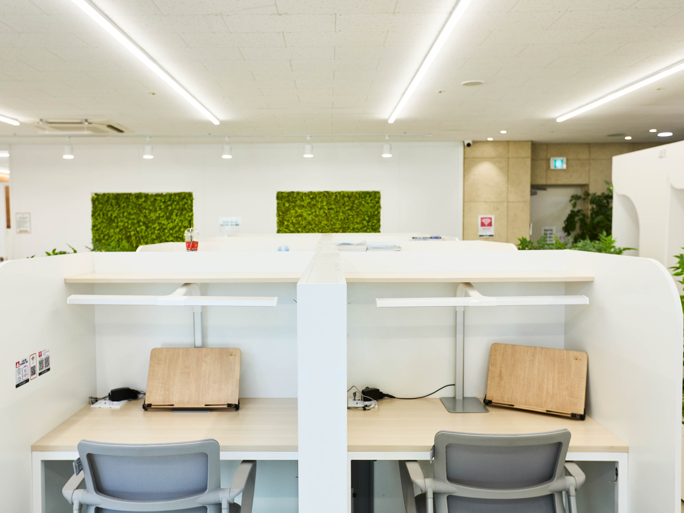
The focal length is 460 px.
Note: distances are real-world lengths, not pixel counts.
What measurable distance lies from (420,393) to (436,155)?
292 inches

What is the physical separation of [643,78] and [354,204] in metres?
5.09

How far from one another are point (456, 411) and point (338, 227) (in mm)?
7259

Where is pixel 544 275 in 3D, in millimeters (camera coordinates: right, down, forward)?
(917, 87, 2111)

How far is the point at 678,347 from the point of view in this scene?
1.61 meters

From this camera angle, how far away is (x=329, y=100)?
5.82 metres

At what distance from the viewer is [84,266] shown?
2230mm

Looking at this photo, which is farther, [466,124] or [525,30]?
[466,124]

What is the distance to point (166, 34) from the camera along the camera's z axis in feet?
12.4

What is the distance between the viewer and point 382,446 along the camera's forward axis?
1.79 m

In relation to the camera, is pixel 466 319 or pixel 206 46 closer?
pixel 466 319

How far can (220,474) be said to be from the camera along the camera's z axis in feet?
6.62

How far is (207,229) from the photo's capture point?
9.11m

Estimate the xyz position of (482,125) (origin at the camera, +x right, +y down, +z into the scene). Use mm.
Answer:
(2272, -2122, 7482)

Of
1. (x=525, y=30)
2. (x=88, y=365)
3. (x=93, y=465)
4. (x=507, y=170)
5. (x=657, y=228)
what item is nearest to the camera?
(x=93, y=465)

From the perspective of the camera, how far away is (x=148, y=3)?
128 inches

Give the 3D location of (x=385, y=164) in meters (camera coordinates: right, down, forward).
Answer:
(0.86, -1.82, 9.14)

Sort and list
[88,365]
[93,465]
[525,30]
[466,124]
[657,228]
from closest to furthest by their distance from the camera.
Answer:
[93,465]
[88,365]
[525,30]
[657,228]
[466,124]

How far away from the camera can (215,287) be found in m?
2.33

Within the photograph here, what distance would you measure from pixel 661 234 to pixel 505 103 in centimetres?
255

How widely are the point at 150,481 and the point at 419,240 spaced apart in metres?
3.89

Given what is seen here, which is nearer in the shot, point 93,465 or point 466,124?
point 93,465

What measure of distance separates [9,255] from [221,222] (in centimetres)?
442
